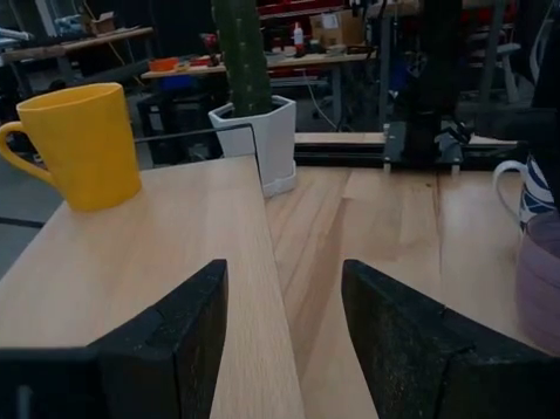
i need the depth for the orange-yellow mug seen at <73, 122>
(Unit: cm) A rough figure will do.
~30 cm.

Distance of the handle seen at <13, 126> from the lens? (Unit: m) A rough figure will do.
~0.32 m.

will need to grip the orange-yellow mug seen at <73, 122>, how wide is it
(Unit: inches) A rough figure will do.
~4 in.

